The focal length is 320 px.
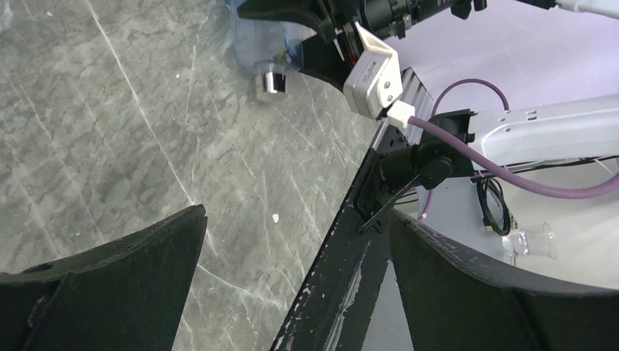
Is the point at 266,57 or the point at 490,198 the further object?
the point at 490,198

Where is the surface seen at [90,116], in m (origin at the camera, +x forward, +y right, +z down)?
(0.261, -0.183, -0.051)

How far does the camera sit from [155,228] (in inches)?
4.32

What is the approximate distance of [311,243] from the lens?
0.385 metres

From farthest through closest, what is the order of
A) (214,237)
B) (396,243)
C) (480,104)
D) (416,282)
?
1. (480,104)
2. (214,237)
3. (396,243)
4. (416,282)

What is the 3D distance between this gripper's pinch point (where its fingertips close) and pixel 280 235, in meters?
0.217

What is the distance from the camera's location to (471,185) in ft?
2.417

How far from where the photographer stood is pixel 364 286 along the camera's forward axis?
1.383 feet

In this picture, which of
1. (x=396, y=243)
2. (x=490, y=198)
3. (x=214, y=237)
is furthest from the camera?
(x=490, y=198)

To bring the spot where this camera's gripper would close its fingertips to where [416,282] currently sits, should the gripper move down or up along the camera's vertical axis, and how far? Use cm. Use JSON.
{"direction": "down", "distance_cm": 1.9}

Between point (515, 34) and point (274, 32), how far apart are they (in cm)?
47.8

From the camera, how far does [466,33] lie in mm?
587

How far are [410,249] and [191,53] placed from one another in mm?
318

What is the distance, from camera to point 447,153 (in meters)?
0.395

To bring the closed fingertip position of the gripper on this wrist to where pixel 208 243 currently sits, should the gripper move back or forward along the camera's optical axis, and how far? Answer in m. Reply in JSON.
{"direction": "forward", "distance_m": 0.153}

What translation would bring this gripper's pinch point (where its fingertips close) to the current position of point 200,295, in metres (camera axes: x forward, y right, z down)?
(0.136, -0.093, 0.090)

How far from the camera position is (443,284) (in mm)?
88

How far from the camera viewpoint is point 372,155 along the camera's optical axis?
506 millimetres

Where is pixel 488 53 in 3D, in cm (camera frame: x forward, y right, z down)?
(59.5, 34.3, -23.7)

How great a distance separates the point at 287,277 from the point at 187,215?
244 millimetres

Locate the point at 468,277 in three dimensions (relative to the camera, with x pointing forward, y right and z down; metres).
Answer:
(0.075, 0.038, 0.024)

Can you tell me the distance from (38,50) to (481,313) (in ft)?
1.107

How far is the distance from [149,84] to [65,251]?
0.531 ft

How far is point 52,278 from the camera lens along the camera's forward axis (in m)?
0.065

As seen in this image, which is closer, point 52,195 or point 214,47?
point 52,195

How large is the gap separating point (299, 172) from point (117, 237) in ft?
0.695

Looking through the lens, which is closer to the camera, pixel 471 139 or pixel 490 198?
pixel 471 139
